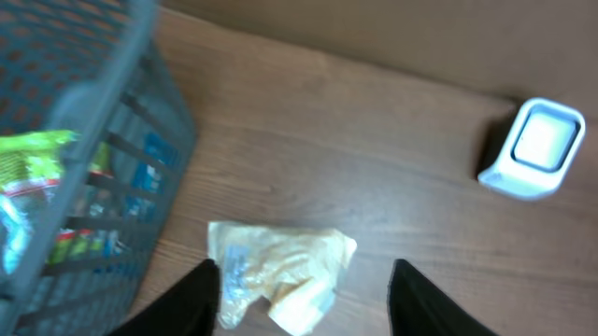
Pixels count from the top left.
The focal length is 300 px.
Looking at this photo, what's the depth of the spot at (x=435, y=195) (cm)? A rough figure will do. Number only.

48

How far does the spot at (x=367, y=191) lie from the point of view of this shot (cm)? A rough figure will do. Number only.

48

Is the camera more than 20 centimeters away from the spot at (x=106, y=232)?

Yes

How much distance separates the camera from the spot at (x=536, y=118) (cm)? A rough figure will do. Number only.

42

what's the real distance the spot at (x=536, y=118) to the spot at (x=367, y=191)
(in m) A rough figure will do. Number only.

0.26

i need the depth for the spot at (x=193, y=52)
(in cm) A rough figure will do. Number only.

54

